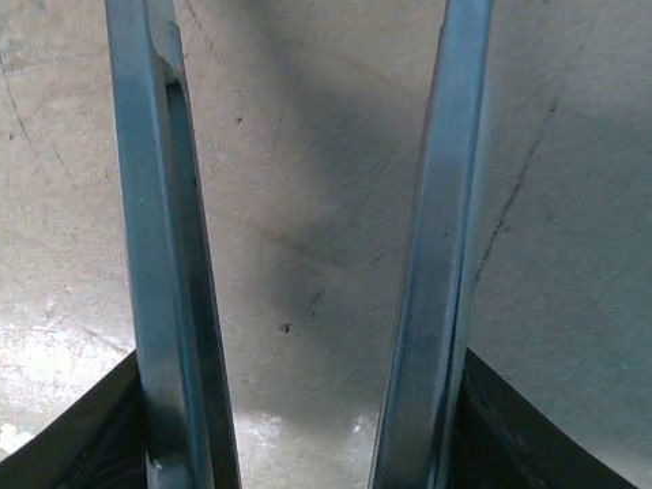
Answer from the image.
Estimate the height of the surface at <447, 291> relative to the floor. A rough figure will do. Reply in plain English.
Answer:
It's 5 cm up.
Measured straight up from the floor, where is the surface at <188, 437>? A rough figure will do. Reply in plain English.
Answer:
Its height is 5 cm.
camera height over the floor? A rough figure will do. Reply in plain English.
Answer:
It's 13 cm up.
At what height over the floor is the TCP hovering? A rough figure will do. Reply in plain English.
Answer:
The tips are 3 cm up.
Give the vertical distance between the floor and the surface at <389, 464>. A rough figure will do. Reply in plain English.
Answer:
Its height is 5 cm.
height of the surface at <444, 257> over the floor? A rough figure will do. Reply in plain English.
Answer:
It's 5 cm up.
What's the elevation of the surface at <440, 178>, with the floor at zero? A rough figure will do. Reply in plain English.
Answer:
It's 4 cm up.
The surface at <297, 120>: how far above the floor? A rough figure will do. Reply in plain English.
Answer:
Its height is 0 cm.
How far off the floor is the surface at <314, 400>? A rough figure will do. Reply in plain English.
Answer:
Its height is 0 cm.
